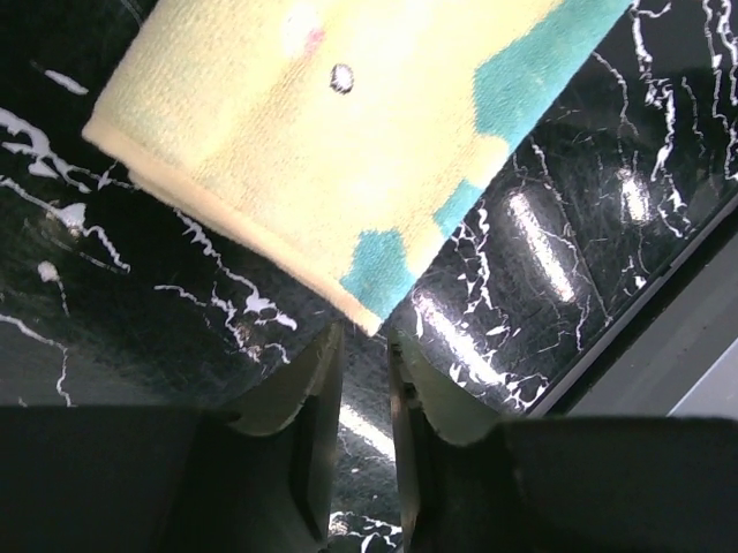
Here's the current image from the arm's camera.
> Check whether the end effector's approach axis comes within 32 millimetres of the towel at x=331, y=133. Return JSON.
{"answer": false}
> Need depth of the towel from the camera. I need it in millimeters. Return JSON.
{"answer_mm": 144}
